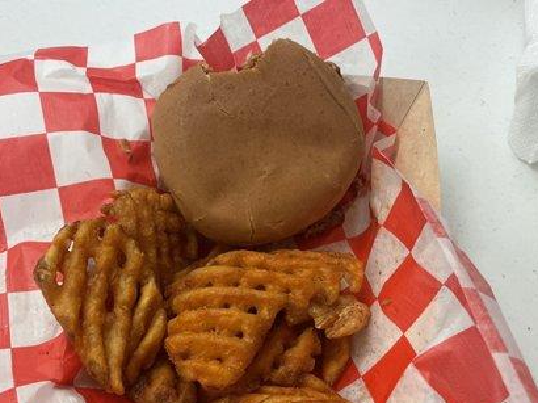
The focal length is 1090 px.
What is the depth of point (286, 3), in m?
0.601
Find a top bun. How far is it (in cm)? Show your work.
Pixel: (257, 145)
Edges: (163, 179), (354, 108)
Span in pixels = √((354 − 163)² + (179 − 108)²) = 204 px
Physical span ≈ 10.4 cm
Depth = focal length × physical span / span in pixels = 1090 × 10.4 / 204 = 55.6 cm
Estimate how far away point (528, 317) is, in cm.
58.4
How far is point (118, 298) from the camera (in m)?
0.520
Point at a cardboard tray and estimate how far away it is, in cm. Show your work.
Pixel: (413, 134)
Edges: (399, 79), (436, 209)
Span in pixels = √((436 − 399)² + (209 − 79)²) = 135 px
Physical span ≈ 7.2 cm
Depth = focal length × physical span / span in pixels = 1090 × 7.2 / 135 = 58.1 cm
